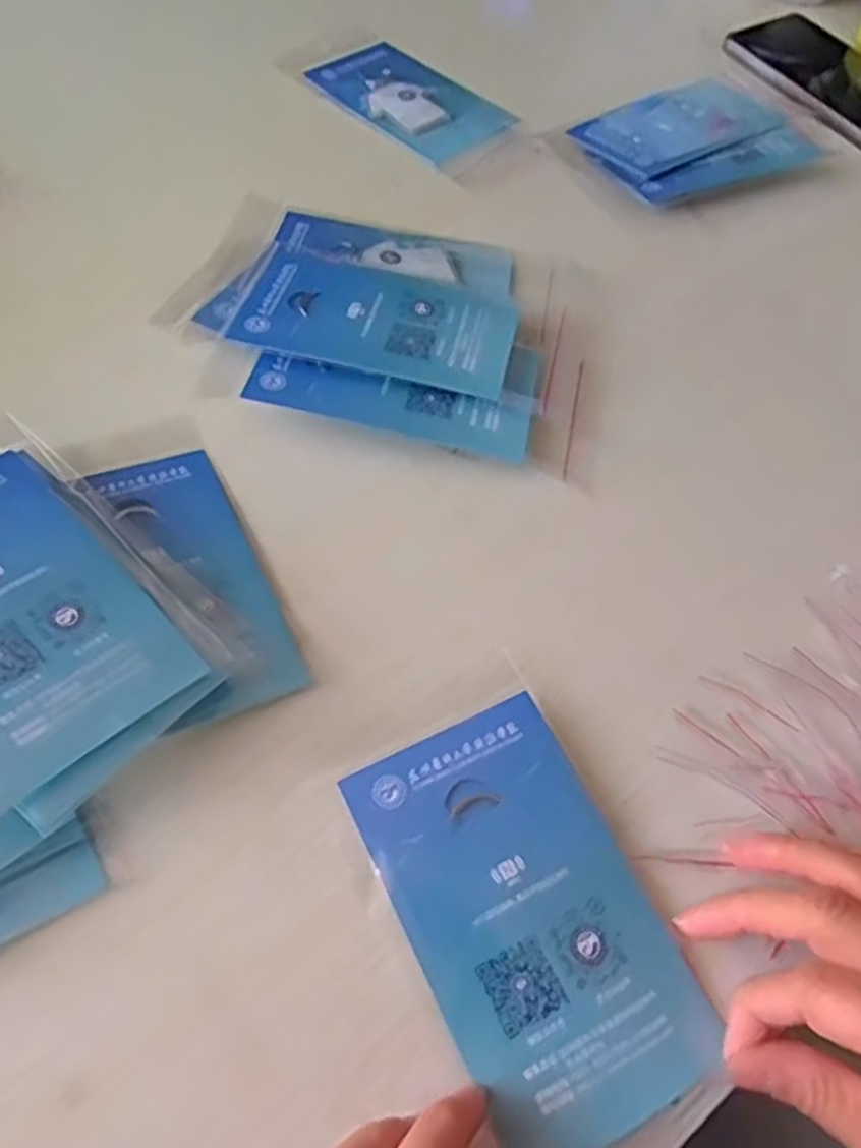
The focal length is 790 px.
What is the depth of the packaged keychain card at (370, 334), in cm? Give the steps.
Endpoints: (248, 293), (512, 352)
Real span ≈ 13.8 cm
Apparent span = √((512 − 248)² + (352 − 293)²) = 271 px
Distance = focal length × real span / apparent span = 790 × 13.8 / 271 = 40.2 cm
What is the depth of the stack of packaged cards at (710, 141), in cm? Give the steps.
Endpoints: (567, 131), (822, 155)
Real span ≈ 16.9 cm
Apparent span = √((822 − 567)² + (155 − 131)²) = 256 px
Distance = focal length × real span / apparent span = 790 × 16.9 / 256 = 52.2 cm
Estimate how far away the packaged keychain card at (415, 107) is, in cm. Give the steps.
Endpoints: (304, 45), (493, 153)
Real span ≈ 15.1 cm
Apparent span = √((493 − 304)² + (153 − 45)²) = 218 px
Distance = focal length × real span / apparent span = 790 × 15.1 / 218 = 54.7 cm
